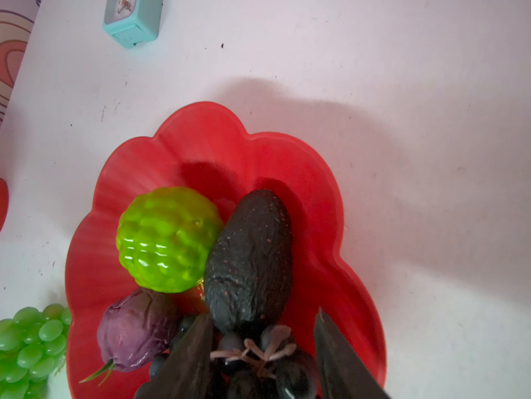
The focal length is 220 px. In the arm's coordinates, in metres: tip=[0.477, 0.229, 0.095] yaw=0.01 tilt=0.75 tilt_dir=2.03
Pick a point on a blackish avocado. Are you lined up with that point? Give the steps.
Blackish avocado: at (249, 263)
Where the gripper would land if it went straight down: (292, 304)
Error right in the picture ~ -0.019 m
Error up in the picture ~ 0.022 m
Picture right, in the arm's axes = (cos(yaw), sin(yaw)) = (cos(0.01), sin(0.01)) = (1.000, 0.010)
Picture up, in the arm's axes = (-sin(yaw), cos(yaw)) = (-0.010, 1.000)
Move = error right * picture right + error up * picture up = -0.019 * (1.000, 0.010) + 0.022 * (-0.010, 1.000) = (-0.019, 0.022) m
New position = tip + move = (0.477, 0.229) + (-0.019, 0.022) = (0.458, 0.251) m
Length of the move = sqrt((-0.019)**2 + 0.022**2) = 0.029 m
Lined up (within 0.02 m)? 0.029 >= 0.02, so no
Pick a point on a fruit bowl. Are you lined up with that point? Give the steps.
Fruit bowl: at (200, 153)
Where the gripper would land if it went straight down: (292, 304)
Error right in the picture ~ -0.082 m
Error up in the picture ~ 0.104 m
Picture right, in the arm's axes = (cos(yaw), sin(yaw)) = (cos(0.01), sin(0.01)) = (1.000, 0.010)
Picture up, in the arm's axes = (-sin(yaw), cos(yaw)) = (-0.010, 1.000)
Move = error right * picture right + error up * picture up = -0.082 * (1.000, 0.010) + 0.104 * (-0.010, 1.000) = (-0.083, 0.103) m
New position = tip + move = (0.477, 0.229) + (-0.083, 0.103) = (0.394, 0.332) m
Length of the move = sqrt((-0.083)**2 + 0.103**2) = 0.132 m
Lined up (within 0.02 m)? 0.132 >= 0.02, so no
